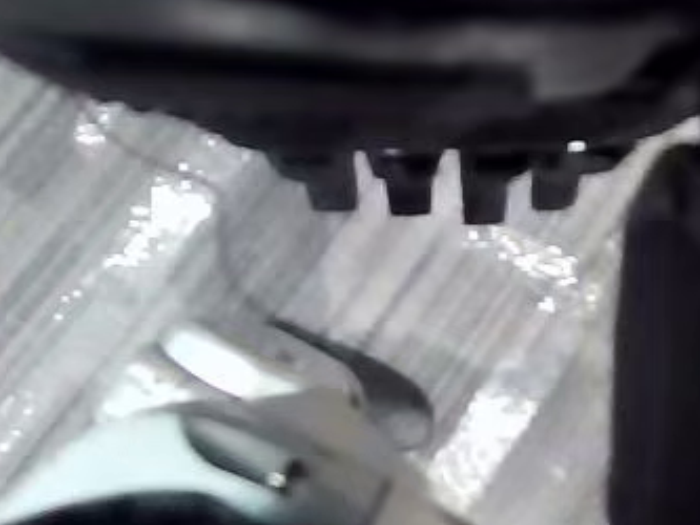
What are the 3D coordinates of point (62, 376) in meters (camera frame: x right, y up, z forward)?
(-0.264, -0.107, 0.630)

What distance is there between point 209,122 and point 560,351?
0.565m

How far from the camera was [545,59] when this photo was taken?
0.162 ft

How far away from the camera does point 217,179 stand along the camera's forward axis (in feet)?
2.023

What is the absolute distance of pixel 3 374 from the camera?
2.085 ft

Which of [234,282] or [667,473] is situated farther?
[234,282]

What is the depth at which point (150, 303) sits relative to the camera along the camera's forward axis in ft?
2.038

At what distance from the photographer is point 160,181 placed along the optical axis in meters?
0.624

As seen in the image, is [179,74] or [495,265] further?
[495,265]

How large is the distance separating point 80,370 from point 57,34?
0.627 m

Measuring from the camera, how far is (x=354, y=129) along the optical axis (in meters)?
0.064

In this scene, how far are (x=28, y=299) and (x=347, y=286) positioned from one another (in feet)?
0.976

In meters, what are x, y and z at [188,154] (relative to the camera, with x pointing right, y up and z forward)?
(-0.151, 0.102, 0.621)

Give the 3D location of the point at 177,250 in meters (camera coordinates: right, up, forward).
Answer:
(-0.159, 0.010, 0.619)

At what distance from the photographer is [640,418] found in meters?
0.056

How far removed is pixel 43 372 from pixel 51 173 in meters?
0.187

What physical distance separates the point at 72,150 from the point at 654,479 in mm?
659

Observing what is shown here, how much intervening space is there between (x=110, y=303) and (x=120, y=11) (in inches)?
24.09

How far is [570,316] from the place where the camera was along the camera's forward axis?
57.9 centimetres

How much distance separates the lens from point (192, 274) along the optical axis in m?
0.616
